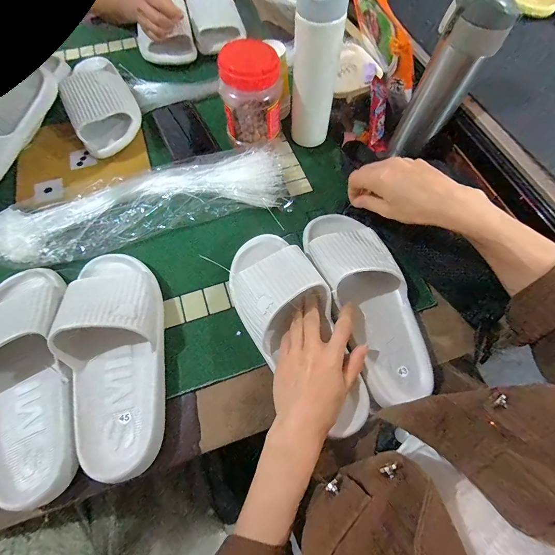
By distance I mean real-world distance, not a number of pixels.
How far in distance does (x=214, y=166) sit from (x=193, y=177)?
0.038 metres

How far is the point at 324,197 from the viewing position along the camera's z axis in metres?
0.471

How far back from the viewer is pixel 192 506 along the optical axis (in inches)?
19.75

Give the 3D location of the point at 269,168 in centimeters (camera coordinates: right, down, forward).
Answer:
(-1.1, -16.7, 44.5)

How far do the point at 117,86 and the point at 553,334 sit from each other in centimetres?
72.6

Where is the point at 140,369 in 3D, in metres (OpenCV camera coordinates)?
(-0.160, 0.107, 0.340)

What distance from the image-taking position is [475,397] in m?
0.288

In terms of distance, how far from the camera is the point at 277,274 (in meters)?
0.345

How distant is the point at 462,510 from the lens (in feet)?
0.655

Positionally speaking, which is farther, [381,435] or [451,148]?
[451,148]

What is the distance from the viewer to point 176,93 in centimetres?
57.0

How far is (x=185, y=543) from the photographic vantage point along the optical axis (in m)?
0.472

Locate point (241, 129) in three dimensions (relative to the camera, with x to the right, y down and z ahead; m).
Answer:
(-0.059, -0.245, 0.480)

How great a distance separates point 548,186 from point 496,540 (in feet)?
1.216

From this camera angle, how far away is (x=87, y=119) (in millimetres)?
485

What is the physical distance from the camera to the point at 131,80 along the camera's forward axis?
573 millimetres

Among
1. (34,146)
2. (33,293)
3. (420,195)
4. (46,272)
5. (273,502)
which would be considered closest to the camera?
(273,502)

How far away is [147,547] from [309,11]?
2.426 feet

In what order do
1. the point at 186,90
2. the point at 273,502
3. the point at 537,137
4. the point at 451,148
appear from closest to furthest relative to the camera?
the point at 273,502 < the point at 451,148 < the point at 186,90 < the point at 537,137

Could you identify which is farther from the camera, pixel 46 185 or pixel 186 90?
pixel 186 90

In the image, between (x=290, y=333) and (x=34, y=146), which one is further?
(x=34, y=146)

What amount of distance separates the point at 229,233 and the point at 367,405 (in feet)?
0.966

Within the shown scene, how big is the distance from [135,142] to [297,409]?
518mm
